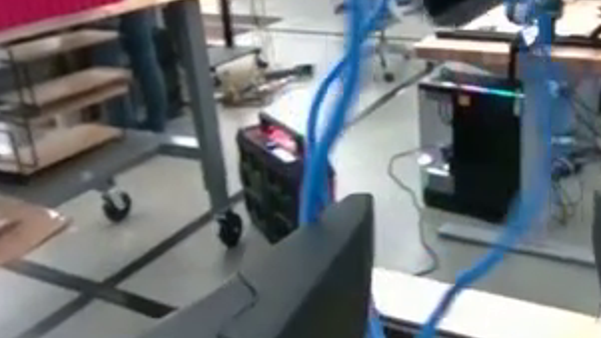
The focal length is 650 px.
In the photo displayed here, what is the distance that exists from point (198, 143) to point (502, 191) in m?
1.097

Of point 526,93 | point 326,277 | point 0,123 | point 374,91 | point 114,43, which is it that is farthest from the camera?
point 374,91

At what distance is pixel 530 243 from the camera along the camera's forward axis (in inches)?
88.20

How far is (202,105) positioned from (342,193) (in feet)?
2.775

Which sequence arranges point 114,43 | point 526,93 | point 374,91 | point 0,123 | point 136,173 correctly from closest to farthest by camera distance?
point 526,93
point 0,123
point 114,43
point 136,173
point 374,91

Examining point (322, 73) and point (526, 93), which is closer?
point (526, 93)

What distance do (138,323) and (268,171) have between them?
24.80 inches

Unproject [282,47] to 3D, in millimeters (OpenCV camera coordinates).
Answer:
(-122, -924, 4951)

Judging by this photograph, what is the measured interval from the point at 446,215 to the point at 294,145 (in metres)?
0.689

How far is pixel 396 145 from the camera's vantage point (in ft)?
10.608

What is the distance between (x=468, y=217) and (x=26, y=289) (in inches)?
62.04

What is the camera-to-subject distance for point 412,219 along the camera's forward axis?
2.554m

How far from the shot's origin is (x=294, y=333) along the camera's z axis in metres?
0.065

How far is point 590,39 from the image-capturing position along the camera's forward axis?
1.829 m

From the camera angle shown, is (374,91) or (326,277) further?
(374,91)

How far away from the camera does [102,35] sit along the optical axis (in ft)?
7.927

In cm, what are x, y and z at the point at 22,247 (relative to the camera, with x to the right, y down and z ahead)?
(-68.7, 19.0, 182.6)

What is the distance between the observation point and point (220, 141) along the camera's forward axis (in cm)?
239.2

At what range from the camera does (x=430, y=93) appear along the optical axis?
2.453m

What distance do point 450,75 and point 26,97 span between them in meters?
1.443

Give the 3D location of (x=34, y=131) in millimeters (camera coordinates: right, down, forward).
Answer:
(-845, -132, 2300)

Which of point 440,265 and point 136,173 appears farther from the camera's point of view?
point 136,173

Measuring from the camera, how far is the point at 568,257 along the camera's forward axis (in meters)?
2.136
